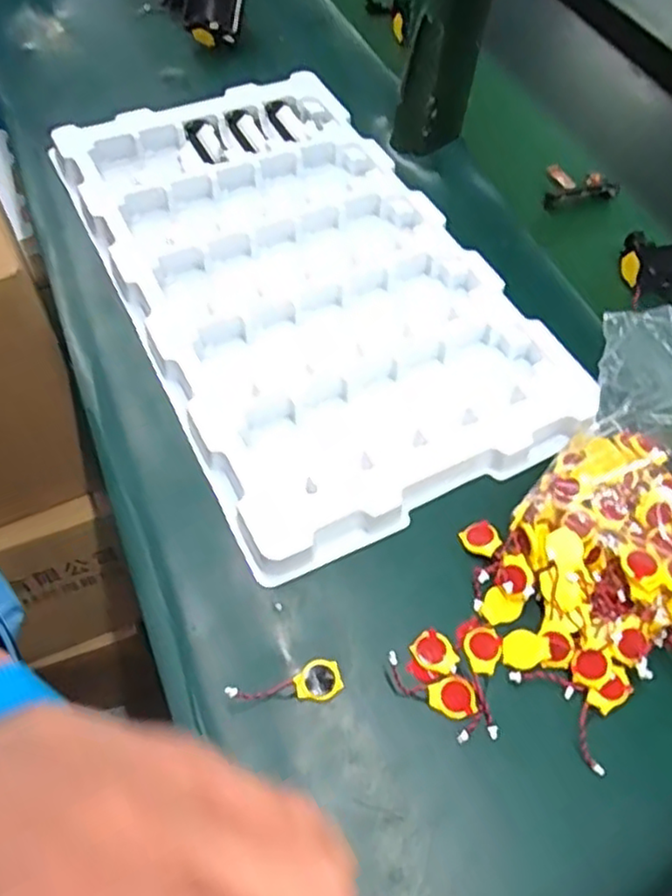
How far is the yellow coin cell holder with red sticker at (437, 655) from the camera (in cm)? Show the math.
Edge pixels: (418, 636), (455, 672)
Physical size ≈ 2.7 cm
Size in the image = sqrt((455 - 418)^2 + (672 - 636)^2) = 52 px
Focal length ≈ 670 px
Depth = focal length * physical size / size in the image = 670 * 2.7 / 52 = 34.8 cm
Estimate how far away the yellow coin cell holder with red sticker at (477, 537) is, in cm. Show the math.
Edge pixels: (470, 524), (493, 556)
Physical size ≈ 2.2 cm
Size in the image = sqrt((493 - 470)^2 + (556 - 524)^2) = 39 px
Depth = focal length * physical size / size in the image = 670 * 2.2 / 39 = 37.8 cm
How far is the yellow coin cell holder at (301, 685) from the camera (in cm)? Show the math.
Edge pixels: (224, 687), (344, 687)
Physical size ≈ 6.0 cm
Size in the image = 344 - 224 = 120 px
Depth = focal length * physical size / size in the image = 670 * 6.0 / 120 = 33.5 cm
